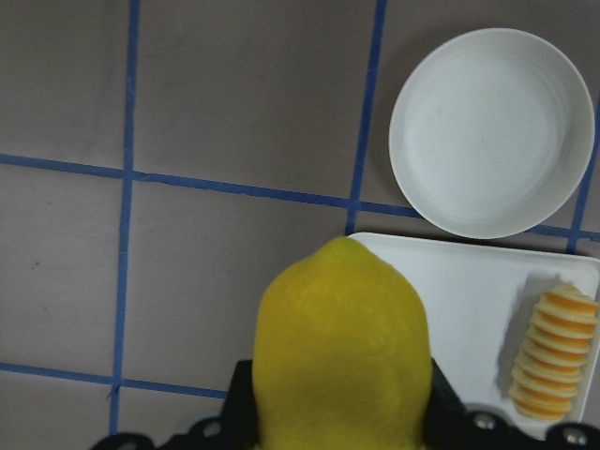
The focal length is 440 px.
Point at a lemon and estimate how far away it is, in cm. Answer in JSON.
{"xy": [342, 365], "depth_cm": 12.0}
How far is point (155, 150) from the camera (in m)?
0.446
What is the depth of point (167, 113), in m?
0.439
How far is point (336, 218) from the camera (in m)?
0.458
